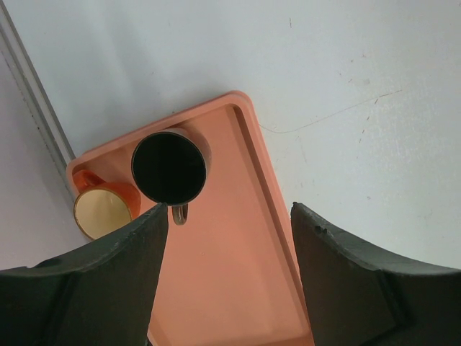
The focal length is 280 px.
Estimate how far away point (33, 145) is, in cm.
37.9
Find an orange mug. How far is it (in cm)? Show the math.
Location: (106, 205)
Endpoints: (74, 205), (139, 204)
Apparent span = √((139 − 74)² + (205 − 204)²) = 65 px
Actual span ≈ 6.6 cm
Distance = focal length × actual span ÷ apparent span = 280 × 6.6 ÷ 65 = 28.4 cm
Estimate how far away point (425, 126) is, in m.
0.313
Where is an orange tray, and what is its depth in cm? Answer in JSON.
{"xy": [229, 290], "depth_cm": 37.6}
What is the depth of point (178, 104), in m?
0.328
